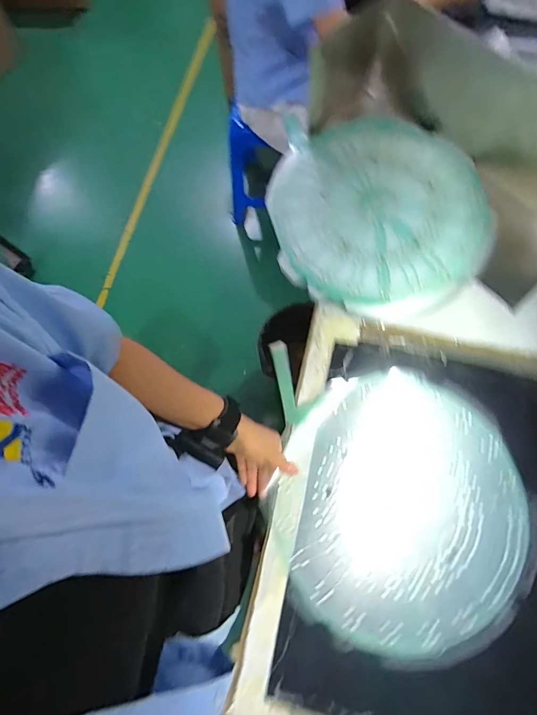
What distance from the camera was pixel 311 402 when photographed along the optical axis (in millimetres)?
545

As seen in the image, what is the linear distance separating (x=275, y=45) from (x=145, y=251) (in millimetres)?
1011

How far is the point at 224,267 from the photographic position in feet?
5.391

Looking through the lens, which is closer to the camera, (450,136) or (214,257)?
(450,136)

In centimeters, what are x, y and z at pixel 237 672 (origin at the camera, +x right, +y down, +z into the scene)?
(-3.9, 40.0, 45.8)

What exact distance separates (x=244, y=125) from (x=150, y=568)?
1304 mm

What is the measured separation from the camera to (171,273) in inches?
65.14

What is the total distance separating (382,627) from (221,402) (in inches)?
14.02

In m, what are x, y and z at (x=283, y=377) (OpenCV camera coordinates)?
(0.020, 0.028, 0.503)

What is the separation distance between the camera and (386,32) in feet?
1.911

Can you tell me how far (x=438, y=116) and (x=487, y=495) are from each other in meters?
0.643

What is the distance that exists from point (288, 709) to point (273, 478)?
0.894 feet

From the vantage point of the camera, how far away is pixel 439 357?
56.1cm

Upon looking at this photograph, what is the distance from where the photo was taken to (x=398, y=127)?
2.101 ft

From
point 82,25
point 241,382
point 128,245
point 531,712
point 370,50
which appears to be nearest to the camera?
point 531,712

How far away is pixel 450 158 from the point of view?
627mm

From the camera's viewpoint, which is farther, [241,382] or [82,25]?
[82,25]

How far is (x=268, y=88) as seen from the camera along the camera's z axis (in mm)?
1044

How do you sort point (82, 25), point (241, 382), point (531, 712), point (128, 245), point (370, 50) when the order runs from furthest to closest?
point (82, 25)
point (128, 245)
point (241, 382)
point (370, 50)
point (531, 712)

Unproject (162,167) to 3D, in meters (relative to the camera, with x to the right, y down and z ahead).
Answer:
(-0.508, -0.912, 1.730)

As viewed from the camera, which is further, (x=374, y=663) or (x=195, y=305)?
(x=195, y=305)

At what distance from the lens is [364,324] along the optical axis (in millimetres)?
577

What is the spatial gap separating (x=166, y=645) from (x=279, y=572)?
8.80 inches
